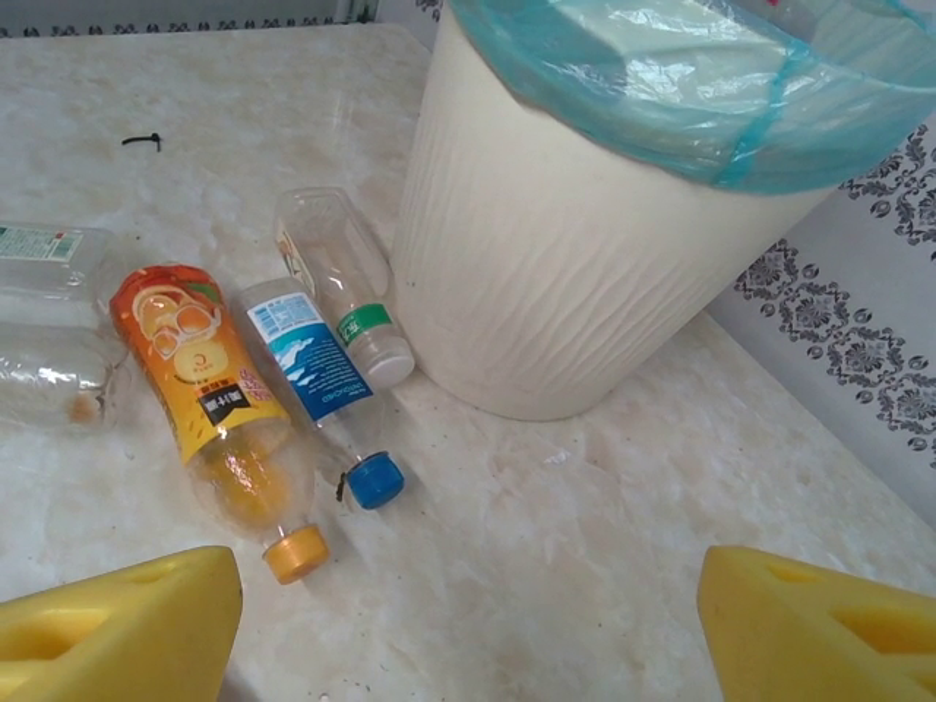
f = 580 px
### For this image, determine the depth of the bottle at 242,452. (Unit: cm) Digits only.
30.2

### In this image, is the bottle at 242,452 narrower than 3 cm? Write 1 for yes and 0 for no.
0

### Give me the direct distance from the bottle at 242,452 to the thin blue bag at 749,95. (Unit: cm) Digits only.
28.4

